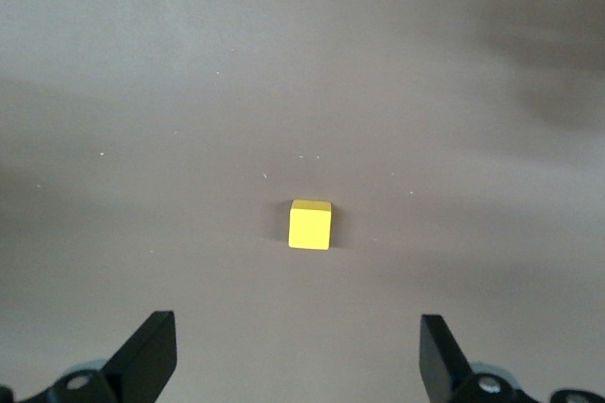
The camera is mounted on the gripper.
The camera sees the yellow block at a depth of 50.7 cm.
